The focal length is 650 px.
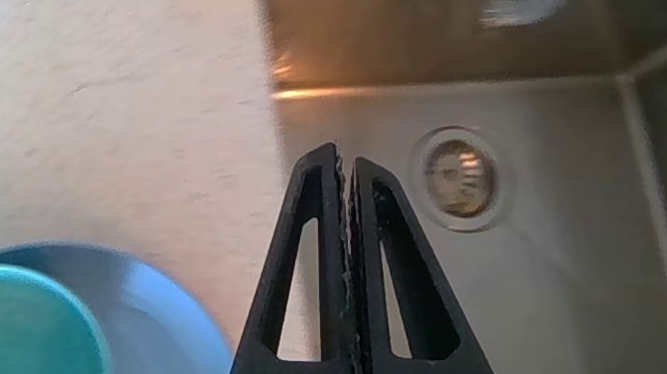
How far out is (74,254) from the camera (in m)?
0.34

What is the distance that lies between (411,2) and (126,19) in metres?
0.24

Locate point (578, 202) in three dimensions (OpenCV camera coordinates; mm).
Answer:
(274, 18, 751)

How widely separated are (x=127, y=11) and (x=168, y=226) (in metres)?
0.14

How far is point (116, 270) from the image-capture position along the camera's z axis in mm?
348

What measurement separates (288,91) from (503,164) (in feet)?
0.85

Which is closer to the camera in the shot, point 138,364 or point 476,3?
point 138,364

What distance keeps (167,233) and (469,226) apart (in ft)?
1.34

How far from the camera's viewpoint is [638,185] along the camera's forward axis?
0.78 metres

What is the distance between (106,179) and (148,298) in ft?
0.25

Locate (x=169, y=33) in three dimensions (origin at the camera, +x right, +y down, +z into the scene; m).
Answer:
(-0.106, -0.100, 0.410)

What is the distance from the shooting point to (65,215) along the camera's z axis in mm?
361

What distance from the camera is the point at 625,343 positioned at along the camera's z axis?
2.357 ft

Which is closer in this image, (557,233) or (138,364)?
(138,364)

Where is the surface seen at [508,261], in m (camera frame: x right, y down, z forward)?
(0.186, 0.081, 0.706)

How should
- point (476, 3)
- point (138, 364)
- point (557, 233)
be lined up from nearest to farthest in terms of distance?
point (138, 364) < point (476, 3) < point (557, 233)

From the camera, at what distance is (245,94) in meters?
0.42

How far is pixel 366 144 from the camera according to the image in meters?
0.70

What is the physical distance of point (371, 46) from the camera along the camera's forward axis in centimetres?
61.2

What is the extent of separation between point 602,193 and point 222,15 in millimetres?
521

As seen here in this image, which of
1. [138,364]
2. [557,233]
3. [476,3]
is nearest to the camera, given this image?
[138,364]

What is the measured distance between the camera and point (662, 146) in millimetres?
766
